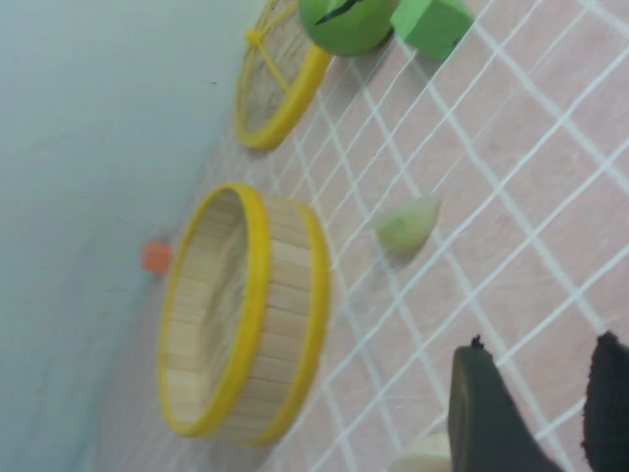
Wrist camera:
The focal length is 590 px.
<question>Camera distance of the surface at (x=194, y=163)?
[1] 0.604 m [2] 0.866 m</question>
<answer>[2] 0.866 m</answer>
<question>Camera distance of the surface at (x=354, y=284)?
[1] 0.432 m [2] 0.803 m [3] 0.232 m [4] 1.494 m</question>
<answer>[1] 0.432 m</answer>
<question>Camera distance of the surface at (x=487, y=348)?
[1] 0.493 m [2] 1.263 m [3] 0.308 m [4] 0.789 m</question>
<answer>[3] 0.308 m</answer>
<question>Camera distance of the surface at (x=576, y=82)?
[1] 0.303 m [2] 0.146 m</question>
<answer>[1] 0.303 m</answer>
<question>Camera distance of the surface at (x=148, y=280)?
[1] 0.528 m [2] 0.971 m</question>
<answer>[2] 0.971 m</answer>
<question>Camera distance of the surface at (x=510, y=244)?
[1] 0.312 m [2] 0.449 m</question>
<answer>[1] 0.312 m</answer>
